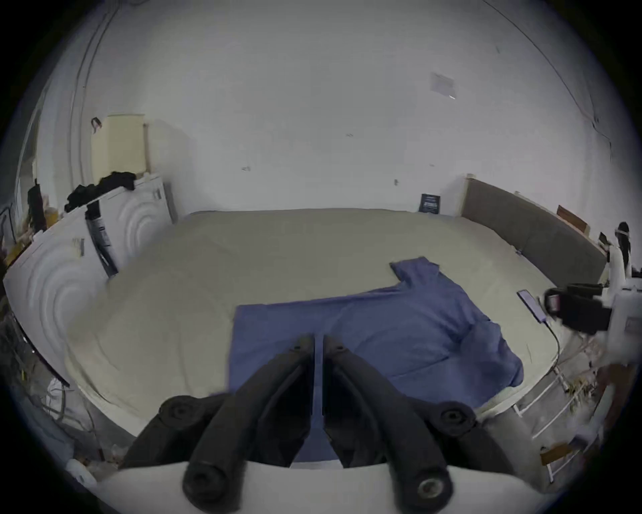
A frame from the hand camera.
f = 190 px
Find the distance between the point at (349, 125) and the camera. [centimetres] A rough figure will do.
95 centimetres.
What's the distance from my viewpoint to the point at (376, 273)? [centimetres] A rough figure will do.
56 centimetres.
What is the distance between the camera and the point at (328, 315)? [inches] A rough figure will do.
16 inches.
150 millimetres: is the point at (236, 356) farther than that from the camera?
Yes.
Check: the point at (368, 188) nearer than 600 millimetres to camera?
No.
